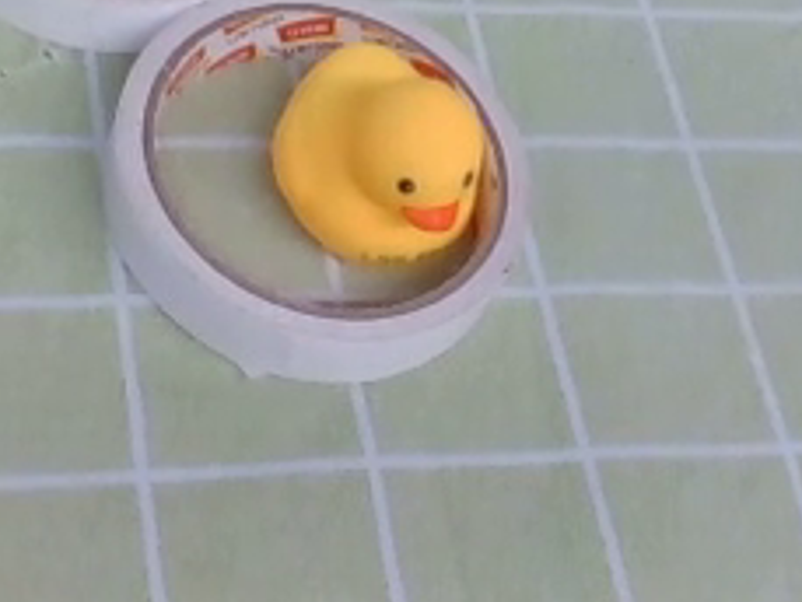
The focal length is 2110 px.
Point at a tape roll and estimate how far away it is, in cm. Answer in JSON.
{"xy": [236, 313], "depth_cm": 43.7}
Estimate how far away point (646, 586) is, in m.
0.44
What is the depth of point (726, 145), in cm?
51.8
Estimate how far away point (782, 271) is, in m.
0.50
